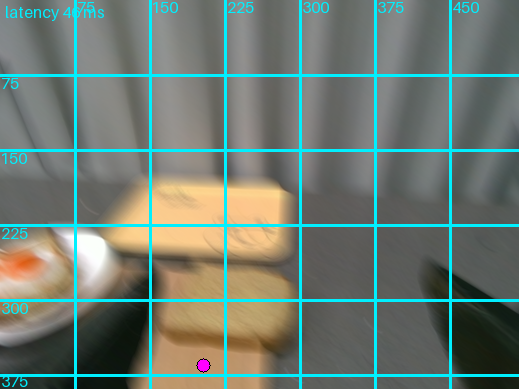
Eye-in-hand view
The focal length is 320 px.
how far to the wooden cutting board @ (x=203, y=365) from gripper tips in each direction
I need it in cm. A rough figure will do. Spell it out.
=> Seven centimetres to the left; twenty-five centimetres down; thirteen centimetres forward.
